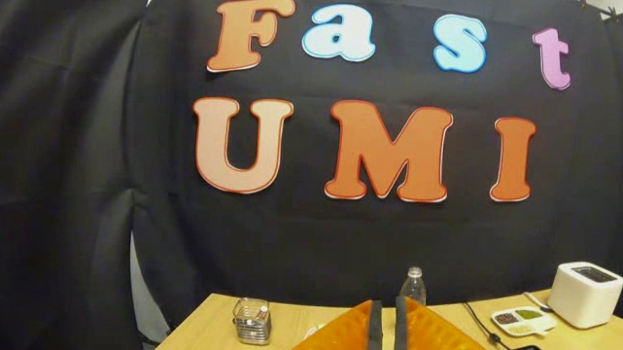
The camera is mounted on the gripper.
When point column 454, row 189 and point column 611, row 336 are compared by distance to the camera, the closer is point column 611, row 336.
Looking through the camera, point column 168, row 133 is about 933mm away.
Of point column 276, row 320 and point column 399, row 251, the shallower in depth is point column 276, row 320.
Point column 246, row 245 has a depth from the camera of 953mm.
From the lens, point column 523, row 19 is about 702mm away.
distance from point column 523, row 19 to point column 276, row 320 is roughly 1256mm
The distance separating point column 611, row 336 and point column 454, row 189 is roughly 651mm.
